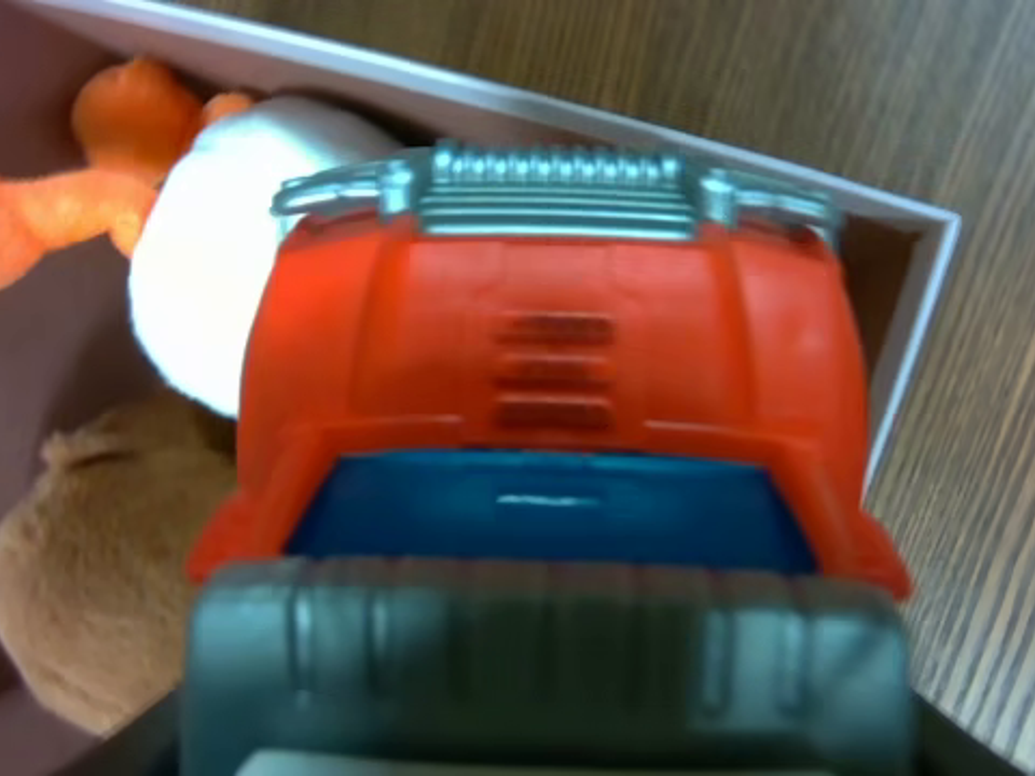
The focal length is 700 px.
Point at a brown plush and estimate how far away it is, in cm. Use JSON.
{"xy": [89, 593], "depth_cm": 14.5}
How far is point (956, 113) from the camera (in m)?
0.180
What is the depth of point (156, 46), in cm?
14.4
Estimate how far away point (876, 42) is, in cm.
18.2
